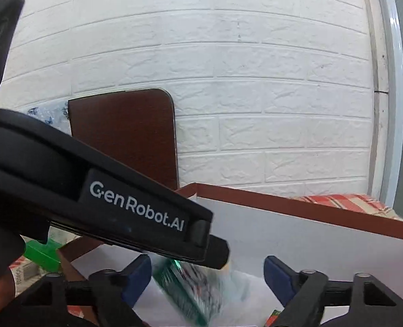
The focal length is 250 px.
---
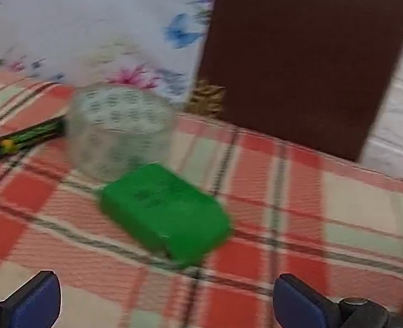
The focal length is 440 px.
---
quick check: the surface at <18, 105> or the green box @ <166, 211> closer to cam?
green box @ <166, 211>
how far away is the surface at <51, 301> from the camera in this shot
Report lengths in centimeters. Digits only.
11.6
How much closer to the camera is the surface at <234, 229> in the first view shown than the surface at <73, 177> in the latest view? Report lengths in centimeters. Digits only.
4.3
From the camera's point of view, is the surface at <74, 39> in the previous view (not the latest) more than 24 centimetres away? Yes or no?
yes
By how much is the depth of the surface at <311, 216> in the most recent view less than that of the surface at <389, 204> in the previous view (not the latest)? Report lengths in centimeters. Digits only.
18.1
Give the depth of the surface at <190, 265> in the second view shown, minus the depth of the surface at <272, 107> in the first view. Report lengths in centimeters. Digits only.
-22.7
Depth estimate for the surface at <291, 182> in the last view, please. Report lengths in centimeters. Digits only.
38.1
